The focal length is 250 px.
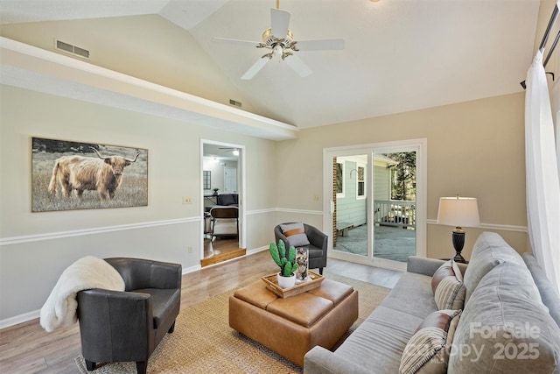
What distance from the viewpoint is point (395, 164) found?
4.35 meters

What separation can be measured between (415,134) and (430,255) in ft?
6.41

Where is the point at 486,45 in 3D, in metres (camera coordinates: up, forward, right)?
(1.67, 2.94, 2.45)

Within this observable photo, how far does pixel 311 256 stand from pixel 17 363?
10.6 ft

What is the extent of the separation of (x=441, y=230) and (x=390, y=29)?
296cm

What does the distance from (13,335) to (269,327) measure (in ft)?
8.58

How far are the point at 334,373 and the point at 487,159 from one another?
12.1 ft

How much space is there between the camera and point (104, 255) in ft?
10.9

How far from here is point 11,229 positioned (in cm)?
265

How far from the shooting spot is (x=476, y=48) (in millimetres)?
2994

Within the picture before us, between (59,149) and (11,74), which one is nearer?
(11,74)

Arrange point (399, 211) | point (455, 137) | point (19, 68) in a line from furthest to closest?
point (399, 211) → point (455, 137) → point (19, 68)

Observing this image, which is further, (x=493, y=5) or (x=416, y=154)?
(x=416, y=154)

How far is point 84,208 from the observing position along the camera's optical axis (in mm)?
3143

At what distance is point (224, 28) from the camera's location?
364 centimetres

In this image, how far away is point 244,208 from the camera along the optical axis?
5.22 meters

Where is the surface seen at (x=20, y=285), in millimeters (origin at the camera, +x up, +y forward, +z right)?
(-1074, 2709, -2843)

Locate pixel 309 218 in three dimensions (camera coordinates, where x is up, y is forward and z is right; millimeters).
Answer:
(-679, 5332, 632)

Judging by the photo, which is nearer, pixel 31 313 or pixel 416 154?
pixel 31 313

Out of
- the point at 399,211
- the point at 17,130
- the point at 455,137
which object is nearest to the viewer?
the point at 17,130

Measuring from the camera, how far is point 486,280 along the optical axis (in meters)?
1.40

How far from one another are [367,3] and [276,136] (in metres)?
2.89

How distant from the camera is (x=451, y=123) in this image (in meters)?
3.73
